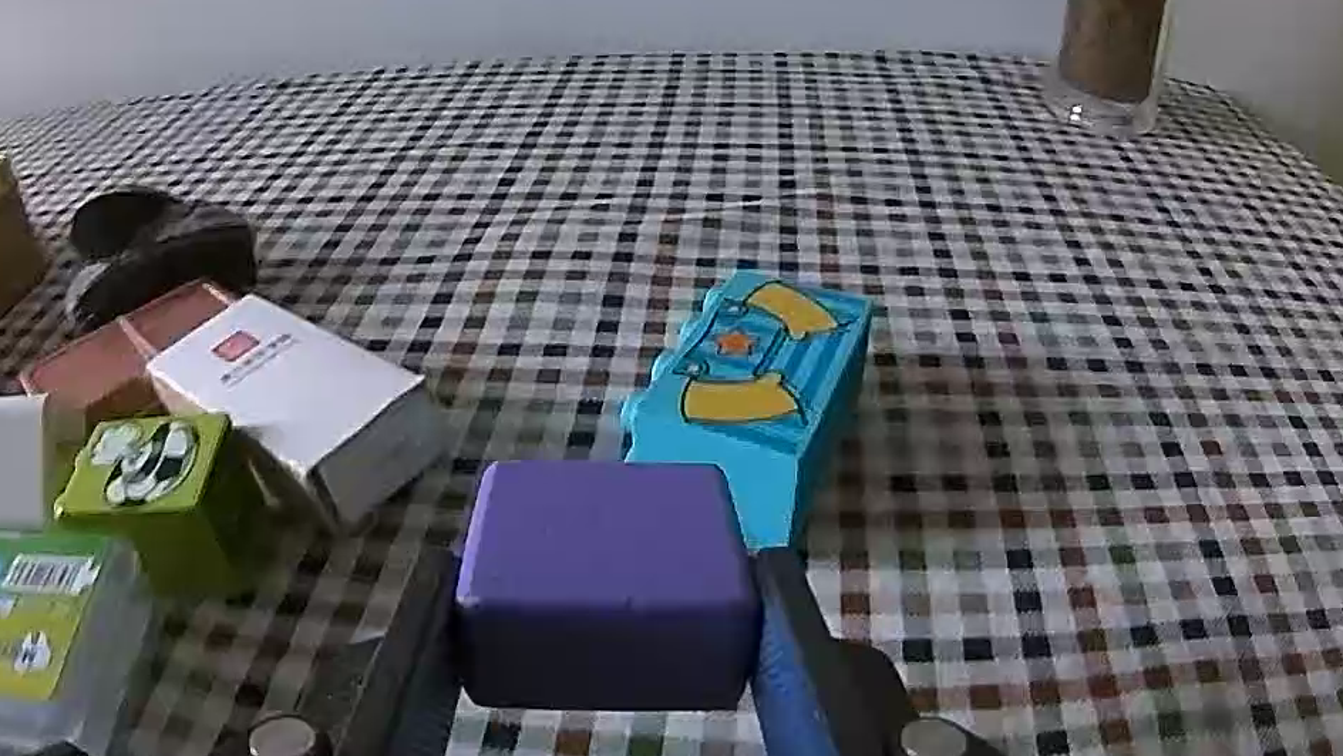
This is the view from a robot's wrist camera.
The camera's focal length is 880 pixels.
Input: What gripper opening do I need for the purple block, in mm?
Output: 37
Input: Estimate the distance between the camera and the turquoise toy brick. [mm]
Output: 184
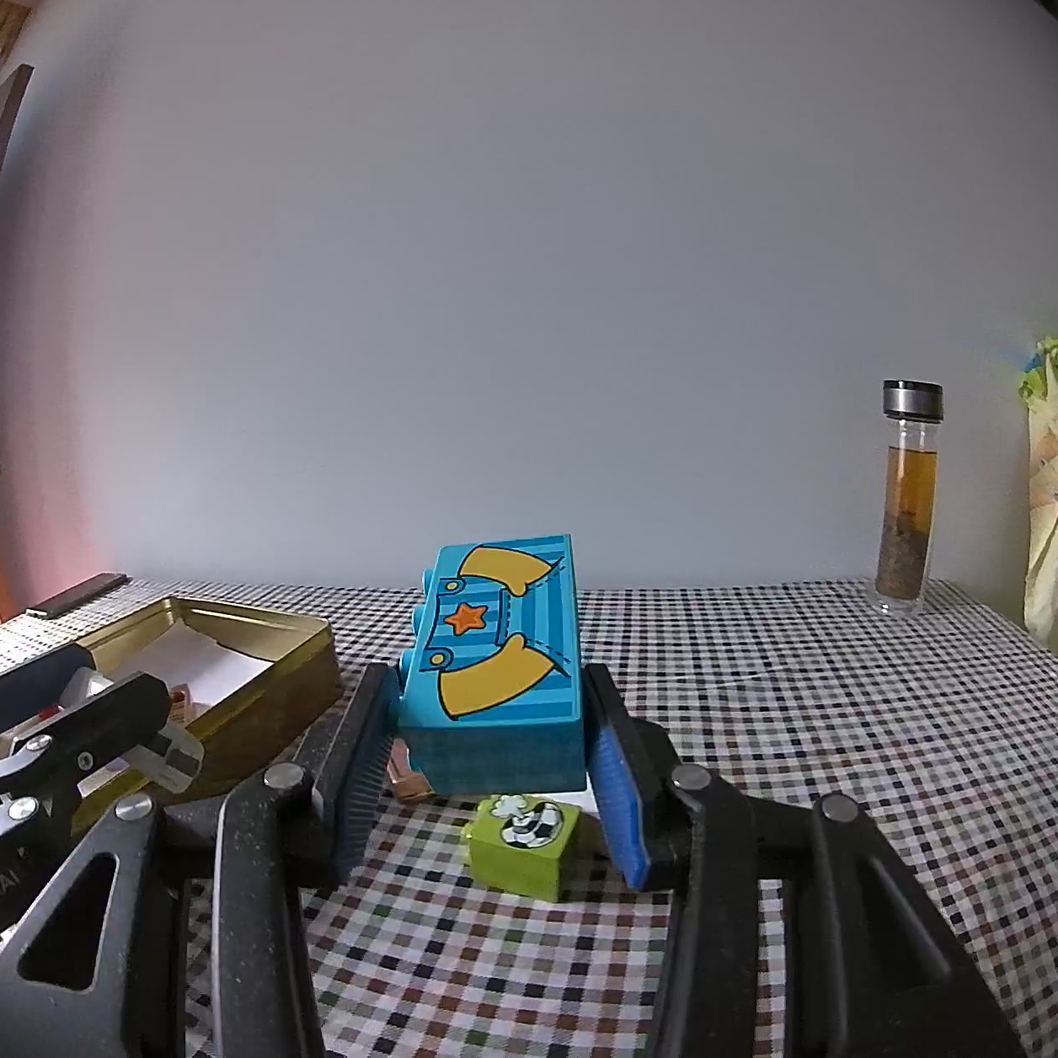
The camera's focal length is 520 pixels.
Input: What gripper opening do I need for the teal toy brick at <488, 709>, in mm?
Output: 39
Input: Estimate the distance between the camera and the teal toy brick at <488, 709>. [mm]
Output: 98
